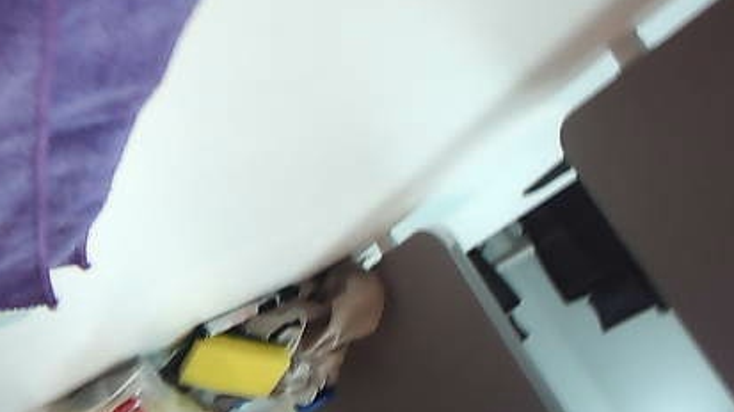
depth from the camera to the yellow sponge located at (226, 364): 86.0 centimetres
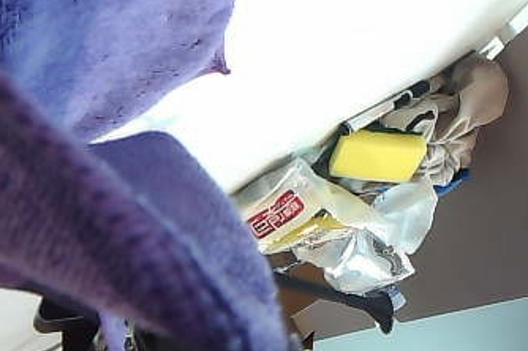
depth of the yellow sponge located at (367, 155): 86.2 centimetres
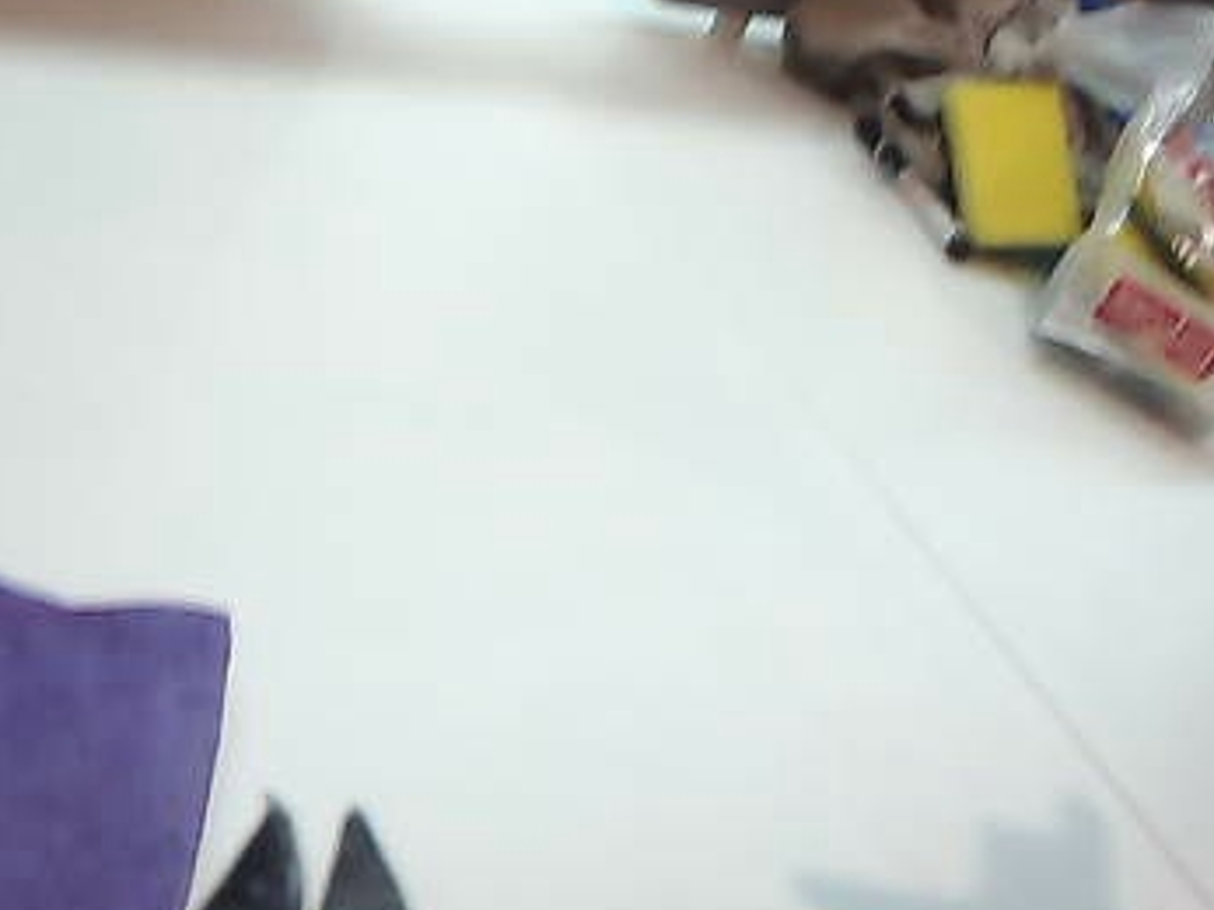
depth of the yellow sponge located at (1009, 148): 98.2 centimetres
